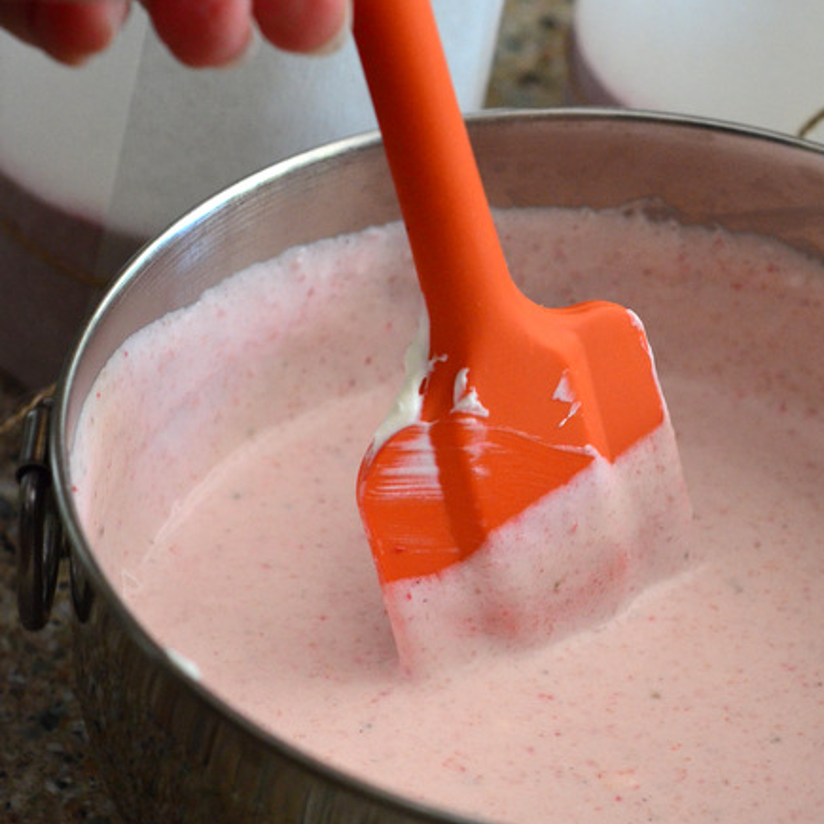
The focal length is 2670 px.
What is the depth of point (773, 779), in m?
0.496
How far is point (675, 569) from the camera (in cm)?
54.6
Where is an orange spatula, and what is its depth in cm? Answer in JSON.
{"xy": [491, 370], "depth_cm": 51.1}
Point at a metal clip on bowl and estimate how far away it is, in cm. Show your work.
Location: (40, 529)
Endpoints: (33, 406), (46, 624)
Apparent span = √((46 - 33)² + (624 - 406)²) = 218 px
Real span ≈ 3.8 cm
Distance from the camera = focal length × real span / apparent span = 2670 × 3.8 / 218 = 46.5 cm
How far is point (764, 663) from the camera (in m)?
0.524
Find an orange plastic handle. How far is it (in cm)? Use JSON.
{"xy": [417, 107], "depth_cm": 48.1}
